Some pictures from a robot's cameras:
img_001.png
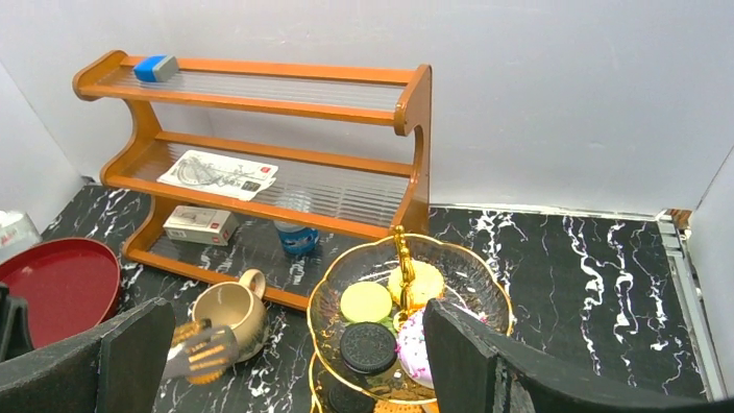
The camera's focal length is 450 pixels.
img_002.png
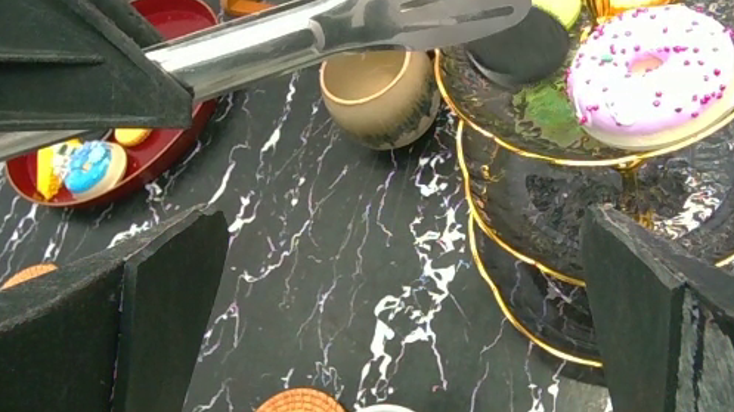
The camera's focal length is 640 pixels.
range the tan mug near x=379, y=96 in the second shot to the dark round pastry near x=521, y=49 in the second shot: 24.3 centimetres.
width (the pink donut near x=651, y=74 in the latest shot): 6.6 centimetres.
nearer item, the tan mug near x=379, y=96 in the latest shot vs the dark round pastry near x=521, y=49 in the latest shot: The dark round pastry.
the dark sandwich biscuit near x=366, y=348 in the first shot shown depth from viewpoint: 35.4 centimetres.
